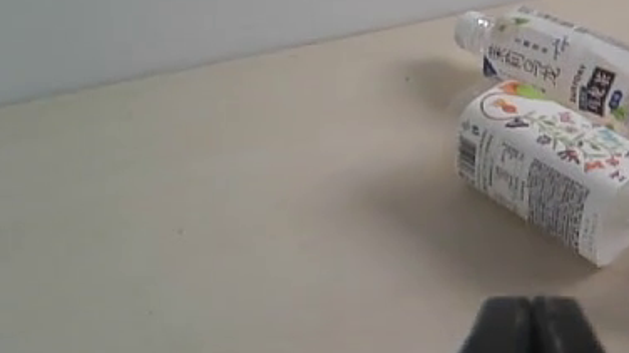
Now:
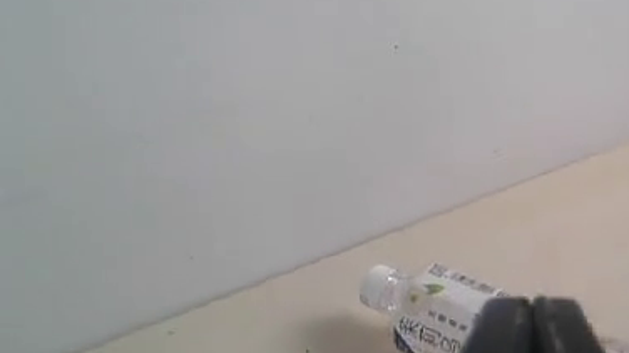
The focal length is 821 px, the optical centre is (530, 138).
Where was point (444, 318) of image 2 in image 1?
[528, 44]
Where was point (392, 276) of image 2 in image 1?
[482, 19]
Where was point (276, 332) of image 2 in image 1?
[381, 65]
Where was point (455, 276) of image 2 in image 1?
[541, 15]
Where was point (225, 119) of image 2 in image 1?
out of view
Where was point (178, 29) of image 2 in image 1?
out of view
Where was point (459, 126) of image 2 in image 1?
out of view
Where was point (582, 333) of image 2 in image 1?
on the gripper
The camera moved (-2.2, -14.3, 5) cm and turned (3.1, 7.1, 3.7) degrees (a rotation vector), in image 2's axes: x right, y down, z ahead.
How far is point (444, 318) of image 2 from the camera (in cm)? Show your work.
Same point in image 1: (528, 44)
Lens distortion: small
With the camera's turn undone = (528, 44) rotated by (-3.1, -7.1, -3.7) degrees = (421, 92)
Disparity in y = 92 - 318 = -226 px
Pixels from centre = 92 - 138 = -46 px
Depth = (focal length * move down - pixels from centre * move ahead) / disparity = (821 * (-14.3) - (-46) * 5) / (-226) = (-11740.3 - (-230)) / (-226) = -11510.3 / (-226) = 50.9 cm
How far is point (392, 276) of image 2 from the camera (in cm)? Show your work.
Same point in image 1: (482, 19)
Lens distortion: small
With the camera's turn undone = (482, 19) rotated by (-3.1, -7.1, -3.7) degrees = (373, 69)
Disparity in y = 69 - 276 = -207 px
Pixels from centre = 69 - 138 = -69 px
Depth = (focal length * move down - pixels from centre * move ahead) / disparity = (821 * (-14.3) - (-69) * 5) / (-207) = (-11740.3 - (-345)) / (-207) = -11395.3 / (-207) = 55.0 cm
